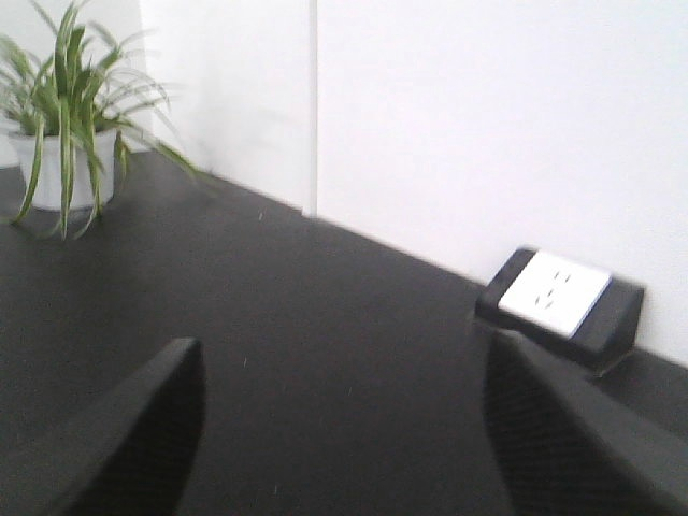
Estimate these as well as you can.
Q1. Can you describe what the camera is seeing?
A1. A dark surface stretches out in front of a plain white wall, with a leafy plant in a white pot at the far left and a black box with a white top panel near the wall on the right. Two blurry dark gripper fingers reach in from the bottom corners, and the middle of the surface looks empty.

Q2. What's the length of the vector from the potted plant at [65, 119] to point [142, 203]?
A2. 0.201 meters.

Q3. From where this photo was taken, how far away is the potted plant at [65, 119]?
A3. 0.869 meters.

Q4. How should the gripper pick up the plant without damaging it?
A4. Grip it by the sides of its pot and keep clear of the long, thin leaves.

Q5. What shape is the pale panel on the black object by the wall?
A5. It is roughly rectangular.

